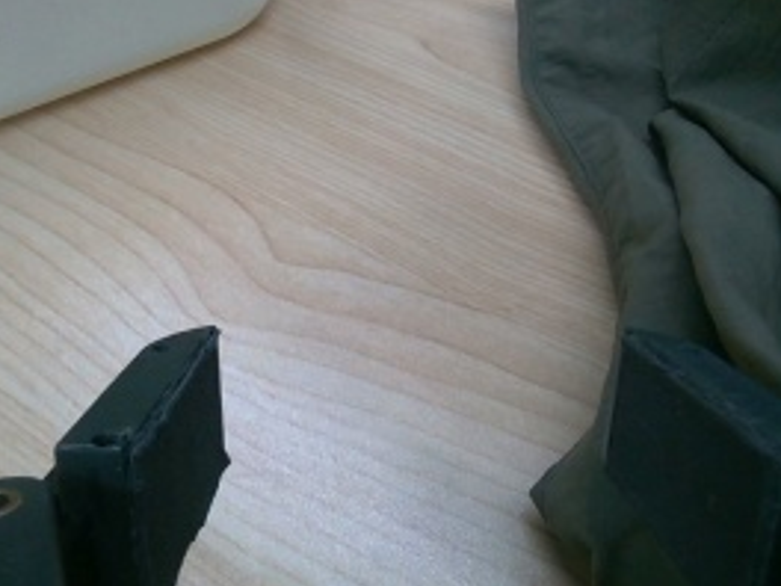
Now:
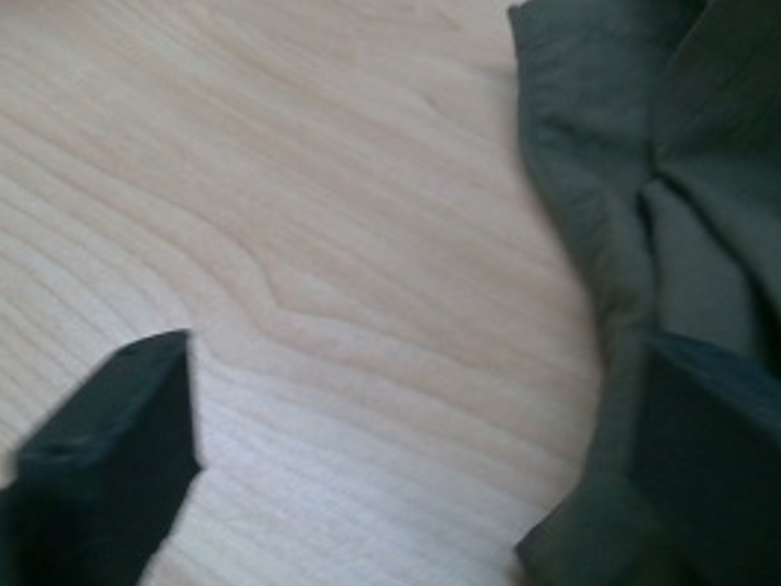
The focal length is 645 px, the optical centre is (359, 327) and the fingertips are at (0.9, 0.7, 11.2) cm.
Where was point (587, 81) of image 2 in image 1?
[590, 11]
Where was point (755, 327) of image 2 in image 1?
out of view
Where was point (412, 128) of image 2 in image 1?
[408, 74]
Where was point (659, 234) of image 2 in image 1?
[674, 162]
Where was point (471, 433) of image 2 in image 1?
[480, 379]
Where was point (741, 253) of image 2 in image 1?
[763, 173]
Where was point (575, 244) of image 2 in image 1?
[583, 179]
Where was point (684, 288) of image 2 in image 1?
[705, 213]
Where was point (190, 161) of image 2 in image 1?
[181, 119]
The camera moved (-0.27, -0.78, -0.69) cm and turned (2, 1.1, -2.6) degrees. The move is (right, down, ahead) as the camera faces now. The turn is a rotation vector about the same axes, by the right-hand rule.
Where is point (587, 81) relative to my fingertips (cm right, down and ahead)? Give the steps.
Same point in image 1: (590, 11)
Lens distortion: small
Without the rotation = (590, 11) rotated by (-2, -1.1, 2.6) degrees = (586, 51)
Shift in y = 51 - 81 = -30 px
Pixels from centre = 51 - 327 = -276 px
Depth = (focal length × move down - pixels from centre × move ahead) / shift = (645 × (-0.78) - (-276) × (-0.69)) / (-30) = (-503.1 - 190.44) / (-30) = -693.54 / (-30) = 23.1 cm
Right of the camera = (x - centre x) × depth / focal length = (587 - 359) × 23.1 / 645 = 8.2 cm
Down from the camera = (y - centre y) × depth / focal length = (81 - 327) × 23.1 / 645 = -8.8 cm
Offset = (right, down, depth) - fingertips = (8.2, -8.8, 23.1) - (0.9, 0.7, 11.2) = (7.3, -9.5, 11.9) cm
Would the fingertips close on that exact spot? no
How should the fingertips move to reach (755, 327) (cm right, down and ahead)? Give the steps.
Same point in image 1: out of view, so can't triangulate
Depth by eye ≈ 14.5 cm
Right of the camera = (x - centre x) × depth / focal length = (755 - 359) × 14.5 / 645 = 8.9 cm
Down from the camera = (y - centre y) × depth / focal length = (327 - 327) × 14.5 / 645 = 0.0 cm
Offset = (right, down, depth) - fingertips = (8.9, 0.0, 14.5) - (0.9, 0.7, 11.2) = (8.0, -0.7, 3.3) cm
Would the fingertips close on that exact spot? no
